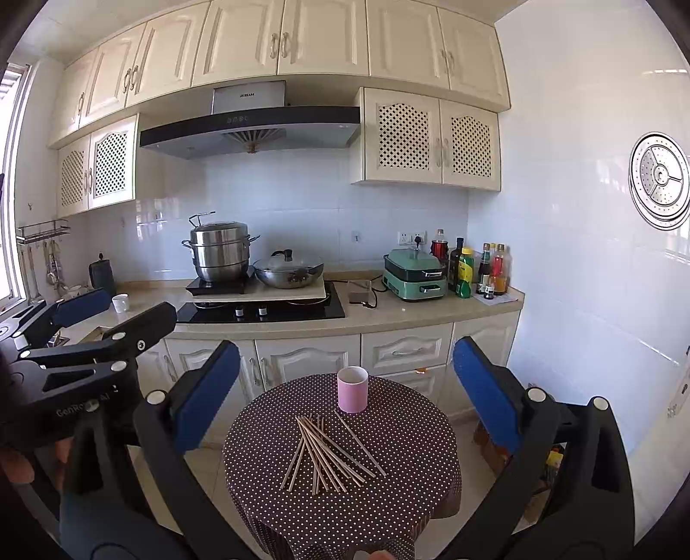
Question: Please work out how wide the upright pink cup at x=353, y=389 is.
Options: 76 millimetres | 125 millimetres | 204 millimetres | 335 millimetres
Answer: 76 millimetres

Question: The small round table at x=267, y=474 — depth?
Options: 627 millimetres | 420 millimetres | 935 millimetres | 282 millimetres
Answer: 420 millimetres

